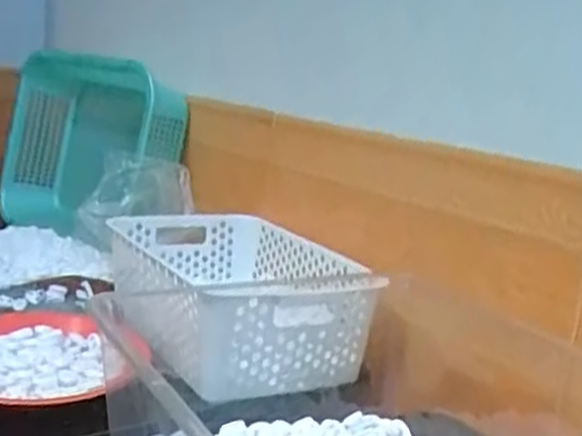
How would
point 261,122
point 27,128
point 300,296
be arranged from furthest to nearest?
point 27,128
point 261,122
point 300,296

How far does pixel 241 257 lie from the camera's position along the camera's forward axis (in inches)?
37.80

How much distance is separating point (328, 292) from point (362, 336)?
0.231 ft

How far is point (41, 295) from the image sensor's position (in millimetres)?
866

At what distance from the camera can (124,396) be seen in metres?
0.615

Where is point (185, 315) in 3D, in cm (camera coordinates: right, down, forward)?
(-9.6, 8.9, 68.0)

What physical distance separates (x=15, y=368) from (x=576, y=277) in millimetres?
493

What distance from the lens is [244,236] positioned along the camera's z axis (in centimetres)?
94.5

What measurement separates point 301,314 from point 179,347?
116 mm

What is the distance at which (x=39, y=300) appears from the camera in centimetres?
86.9

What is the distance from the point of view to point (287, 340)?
69.1cm

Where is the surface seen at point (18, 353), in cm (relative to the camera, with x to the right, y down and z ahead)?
(-24.8, 12.3, 67.8)

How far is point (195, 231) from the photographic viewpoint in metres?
0.930

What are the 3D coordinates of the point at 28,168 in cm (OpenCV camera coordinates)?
(-79.9, -15.2, 226.4)

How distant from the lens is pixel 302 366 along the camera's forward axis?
707 millimetres

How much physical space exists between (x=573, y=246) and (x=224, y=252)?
0.460 meters

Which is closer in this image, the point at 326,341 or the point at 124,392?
the point at 124,392

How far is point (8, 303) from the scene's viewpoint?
0.840 meters

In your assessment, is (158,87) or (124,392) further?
(158,87)

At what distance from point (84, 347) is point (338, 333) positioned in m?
0.245

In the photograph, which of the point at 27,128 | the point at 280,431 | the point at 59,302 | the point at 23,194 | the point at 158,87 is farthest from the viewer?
the point at 27,128

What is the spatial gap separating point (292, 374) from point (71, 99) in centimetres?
103.9

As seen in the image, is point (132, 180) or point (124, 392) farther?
point (132, 180)
